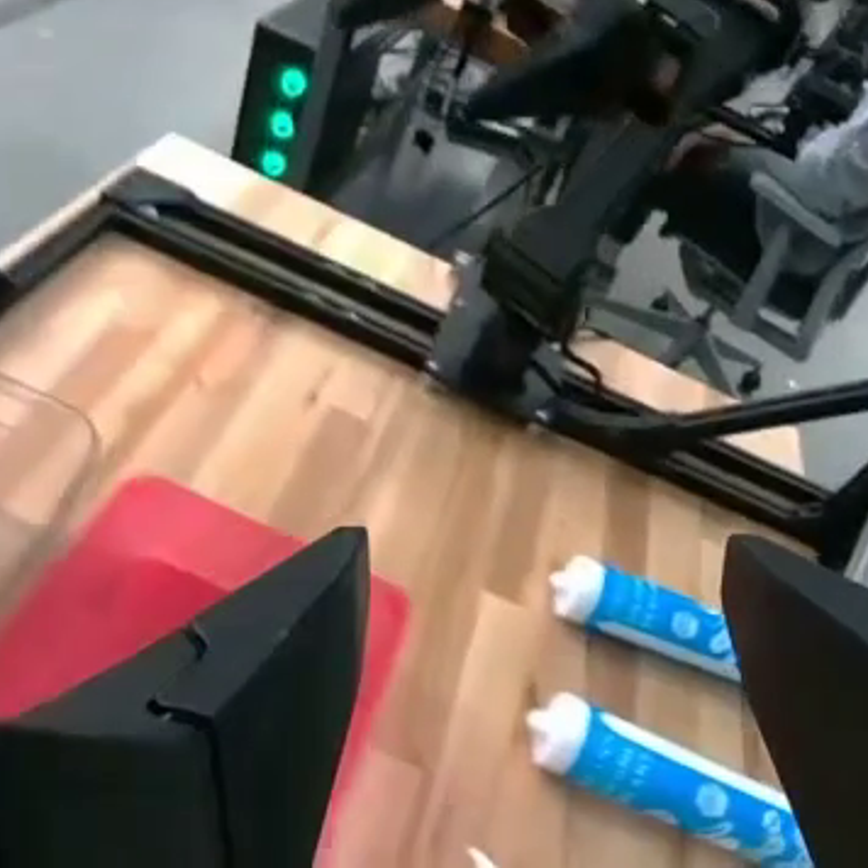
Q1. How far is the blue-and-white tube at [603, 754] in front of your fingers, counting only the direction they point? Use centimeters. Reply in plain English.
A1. The remaining forward travel before the fingers are even with the blue-and-white tube at [603, 754] is 29.5 cm.

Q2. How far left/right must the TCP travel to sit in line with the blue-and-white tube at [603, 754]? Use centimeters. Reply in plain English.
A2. I need to move sideways to line up with the blue-and-white tube at [603, 754], and the move is 5.7 cm right.

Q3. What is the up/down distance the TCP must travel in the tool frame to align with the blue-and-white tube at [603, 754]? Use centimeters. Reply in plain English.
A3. In end-effector coordinates, the vertical delta from the gripper's pointing axis to the blue-and-white tube at [603, 754] is 29.7 cm down.

